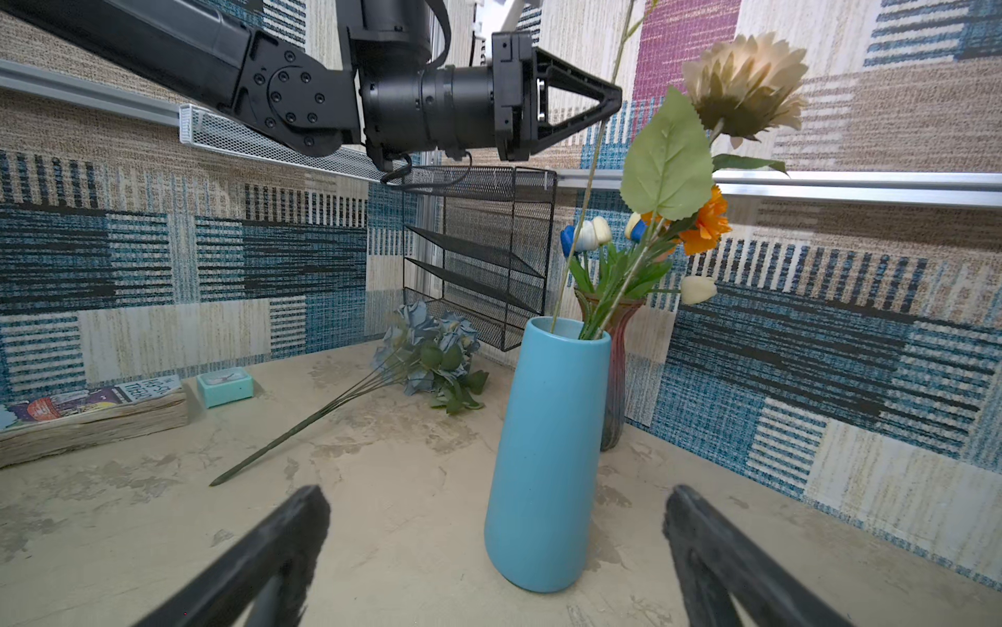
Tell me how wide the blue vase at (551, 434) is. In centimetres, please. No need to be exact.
Around 8 cm
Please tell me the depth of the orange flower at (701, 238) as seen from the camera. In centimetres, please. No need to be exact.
Around 31 cm
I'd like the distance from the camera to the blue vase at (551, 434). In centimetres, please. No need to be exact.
Around 28 cm
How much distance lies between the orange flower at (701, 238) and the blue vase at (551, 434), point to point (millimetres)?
Around 206 mm
